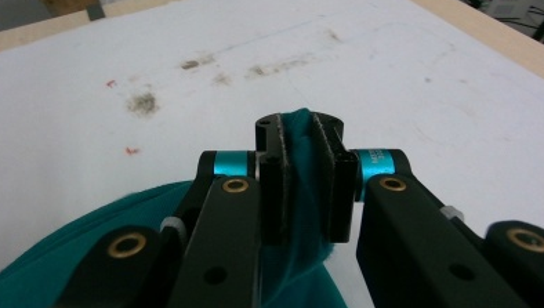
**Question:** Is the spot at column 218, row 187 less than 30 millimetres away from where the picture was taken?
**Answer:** no

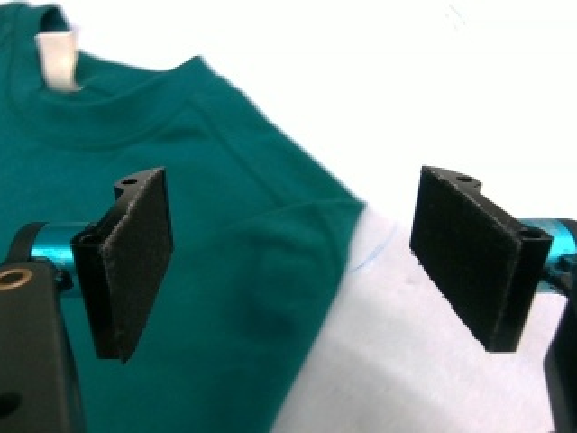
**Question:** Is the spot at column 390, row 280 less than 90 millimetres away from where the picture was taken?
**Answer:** no

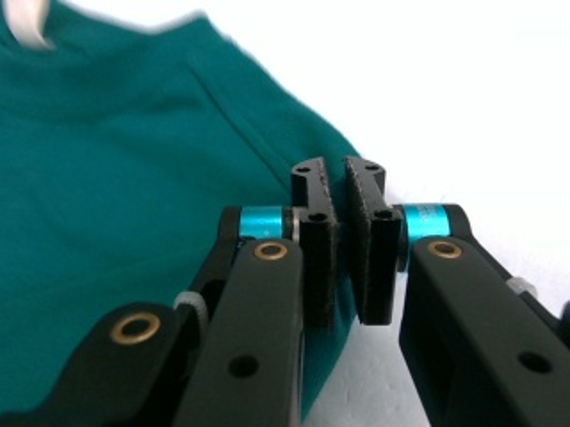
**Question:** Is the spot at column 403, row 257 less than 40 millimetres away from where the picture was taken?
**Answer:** no

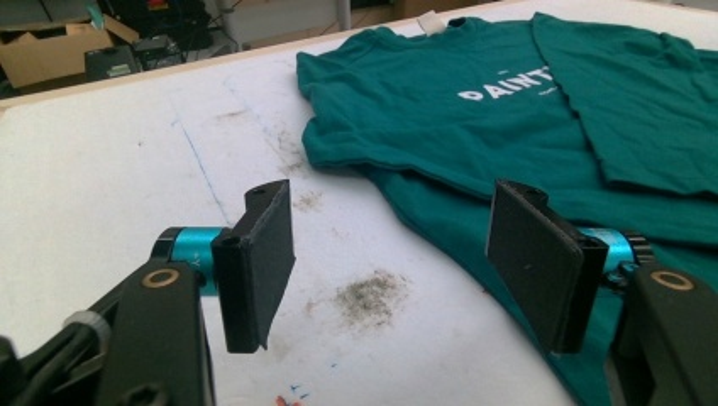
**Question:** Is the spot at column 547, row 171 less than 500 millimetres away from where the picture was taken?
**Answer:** yes

